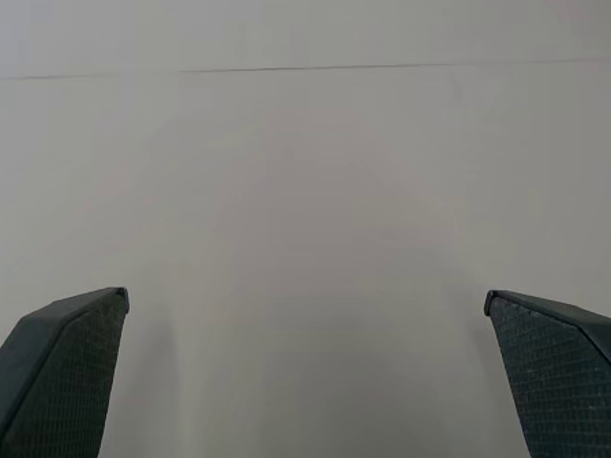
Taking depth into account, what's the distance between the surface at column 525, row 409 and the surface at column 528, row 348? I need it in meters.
0.01
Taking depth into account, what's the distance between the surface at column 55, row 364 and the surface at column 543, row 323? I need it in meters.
0.07
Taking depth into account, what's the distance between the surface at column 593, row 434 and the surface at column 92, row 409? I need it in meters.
0.07
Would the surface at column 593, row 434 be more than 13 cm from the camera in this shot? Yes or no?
No.
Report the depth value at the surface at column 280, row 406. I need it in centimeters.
11
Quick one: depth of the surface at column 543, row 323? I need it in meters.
0.09
